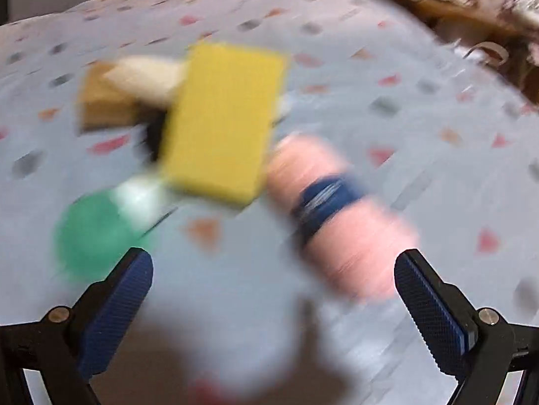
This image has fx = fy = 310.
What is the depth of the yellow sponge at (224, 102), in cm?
21.6
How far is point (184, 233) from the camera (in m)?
0.201
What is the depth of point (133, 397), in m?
0.114
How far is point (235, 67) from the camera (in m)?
0.200
